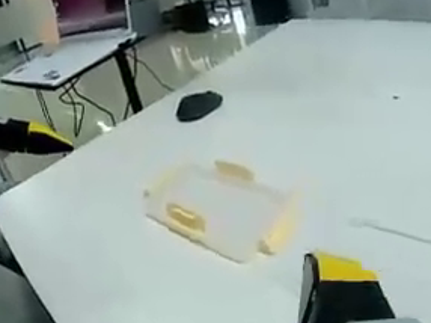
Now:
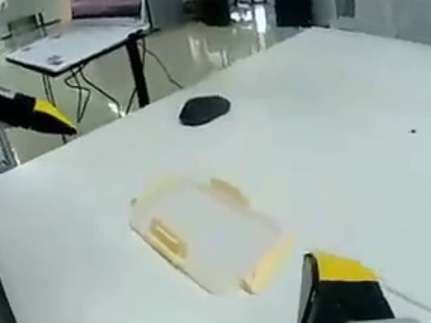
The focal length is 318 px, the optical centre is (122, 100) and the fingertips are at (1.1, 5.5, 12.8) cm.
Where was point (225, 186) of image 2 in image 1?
[229, 166]
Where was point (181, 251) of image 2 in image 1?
[199, 225]
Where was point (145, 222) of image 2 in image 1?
[161, 208]
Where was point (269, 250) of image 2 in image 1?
[280, 214]
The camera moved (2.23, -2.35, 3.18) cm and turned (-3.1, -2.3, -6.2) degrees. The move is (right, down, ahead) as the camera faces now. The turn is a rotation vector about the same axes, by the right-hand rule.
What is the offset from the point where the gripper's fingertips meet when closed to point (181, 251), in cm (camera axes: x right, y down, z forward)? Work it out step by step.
Same point in image 1: (199, 225)
Lens distortion: too large to triangulate
Depth ≈ 28.7 cm
Right of the camera ≈ 5.9 cm
Down from the camera ≈ 15.0 cm
From the fingertips = (right, down, depth) − fingertips = (5.9, 15.0, 28.7) − (1.1, 5.5, 12.8) = (4.8, 9.5, 15.9) cm
Between the fingers? no
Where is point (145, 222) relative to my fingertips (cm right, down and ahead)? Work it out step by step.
Same point in image 1: (161, 208)
Lens distortion: small
With the camera's turn undone = (161, 208) rotated by (3.1, 2.3, 6.2) degrees = (162, 194)
Shift in y = 194 − 222 = -28 px
Pixels from centre = 194 − 100 = 94 px
Depth = (focal length × move down − pixels from centre × move ahead) / shift = (318 × (-2.35) − 94 × 3.18) / (-28) = (-747.3 − 298.92) / (-28) = -1046.22 / (-28) = 37.4 cm
Right of the camera ≈ 2.8 cm
Down from the camera ≈ 15.3 cm
From the fingertips = (right, down, depth) − fingertips = (2.8, 15.3, 37.4) − (1.1, 5.5, 12.8) = (1.7, 9.8, 24.6) cm
Between the fingers? no
